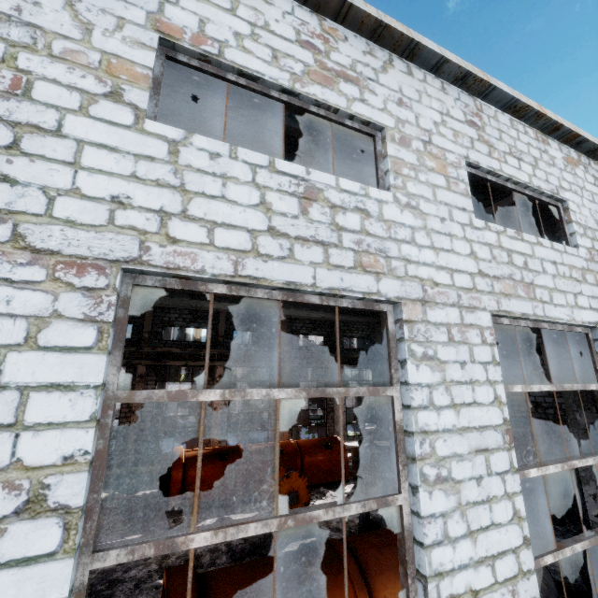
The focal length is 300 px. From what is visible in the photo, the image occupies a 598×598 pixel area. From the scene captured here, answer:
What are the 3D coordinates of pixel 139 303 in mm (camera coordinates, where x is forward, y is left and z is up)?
(3512, 1871, -49)

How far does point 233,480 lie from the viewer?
14.7 metres

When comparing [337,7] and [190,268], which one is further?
[337,7]

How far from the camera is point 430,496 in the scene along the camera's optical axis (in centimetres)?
308

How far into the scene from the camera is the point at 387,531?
703 cm

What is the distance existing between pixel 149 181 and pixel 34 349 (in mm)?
1612

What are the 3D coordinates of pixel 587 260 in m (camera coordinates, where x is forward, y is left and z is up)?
(5.71, -5.50, 0.74)

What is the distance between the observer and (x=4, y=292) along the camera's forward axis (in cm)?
209

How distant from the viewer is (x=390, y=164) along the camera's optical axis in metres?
4.06

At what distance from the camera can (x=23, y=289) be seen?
2.13m

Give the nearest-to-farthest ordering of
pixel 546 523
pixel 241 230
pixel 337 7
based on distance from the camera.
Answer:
1. pixel 241 230
2. pixel 337 7
3. pixel 546 523

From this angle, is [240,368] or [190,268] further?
[240,368]

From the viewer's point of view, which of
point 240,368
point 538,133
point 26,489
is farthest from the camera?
point 240,368

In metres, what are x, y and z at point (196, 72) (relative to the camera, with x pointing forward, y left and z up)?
(3.36, 1.15, 2.55)

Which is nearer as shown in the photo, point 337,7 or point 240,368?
point 337,7

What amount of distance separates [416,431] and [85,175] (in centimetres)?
395

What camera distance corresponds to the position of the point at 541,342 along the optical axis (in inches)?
261

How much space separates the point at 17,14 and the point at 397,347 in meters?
4.78

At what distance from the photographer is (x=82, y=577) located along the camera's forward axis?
6.59 ft

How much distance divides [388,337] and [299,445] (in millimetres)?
15505

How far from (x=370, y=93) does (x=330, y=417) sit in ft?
71.1

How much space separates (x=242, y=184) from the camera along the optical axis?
3.06 metres

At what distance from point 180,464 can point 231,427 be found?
25219 mm
